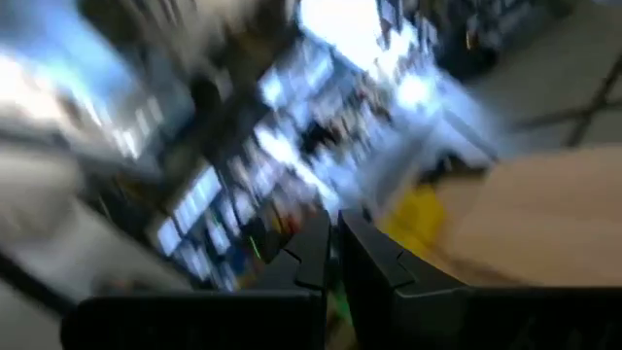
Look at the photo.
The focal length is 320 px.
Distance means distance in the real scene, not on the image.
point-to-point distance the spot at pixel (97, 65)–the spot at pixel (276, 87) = 1.29 m
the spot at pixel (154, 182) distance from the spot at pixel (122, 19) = 1.15 m
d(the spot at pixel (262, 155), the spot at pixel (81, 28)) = 1.44 m
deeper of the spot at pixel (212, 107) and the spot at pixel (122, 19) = The spot at pixel (212, 107)
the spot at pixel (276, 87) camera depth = 2.72 m
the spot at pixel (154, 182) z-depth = 2.43 m
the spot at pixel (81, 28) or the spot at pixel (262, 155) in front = The spot at pixel (81, 28)
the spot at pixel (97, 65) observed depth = 1.98 m
